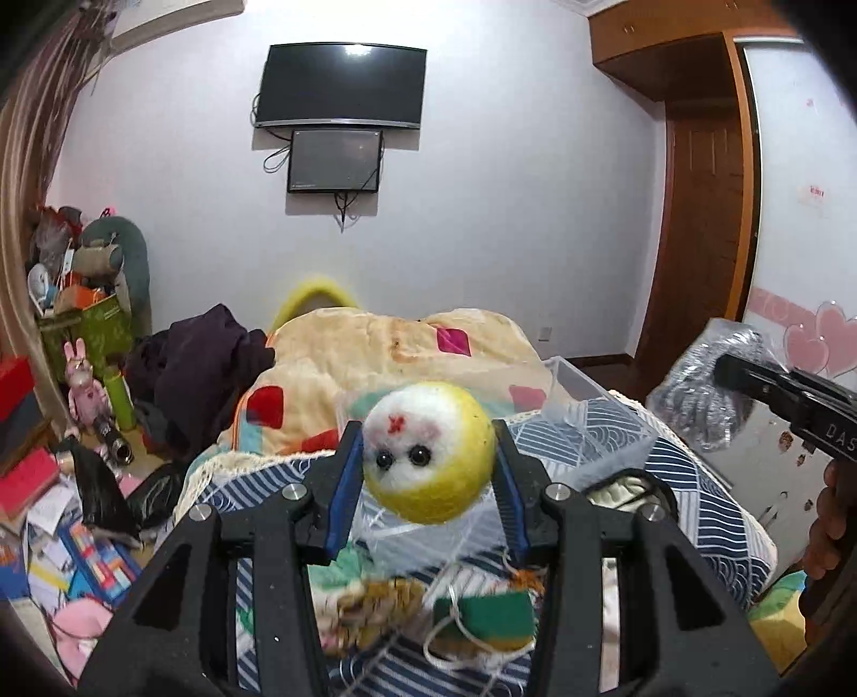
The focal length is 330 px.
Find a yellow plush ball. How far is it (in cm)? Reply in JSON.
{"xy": [429, 441], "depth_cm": 9.0}
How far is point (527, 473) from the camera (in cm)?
8.4
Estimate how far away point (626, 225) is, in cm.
180.1
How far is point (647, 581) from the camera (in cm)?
4.4
